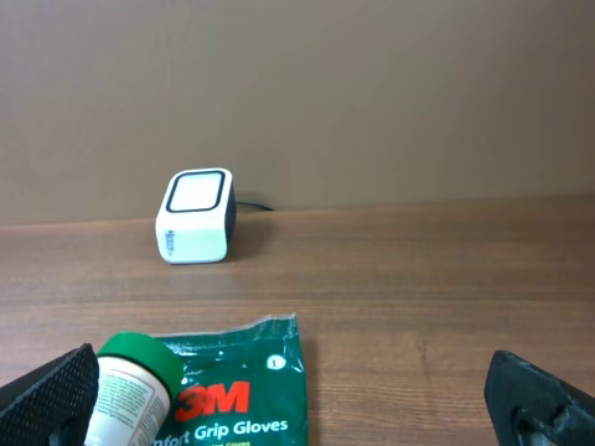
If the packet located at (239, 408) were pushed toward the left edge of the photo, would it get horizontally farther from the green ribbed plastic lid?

no

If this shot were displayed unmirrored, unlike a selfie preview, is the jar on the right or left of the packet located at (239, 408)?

left

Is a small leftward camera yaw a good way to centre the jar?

yes

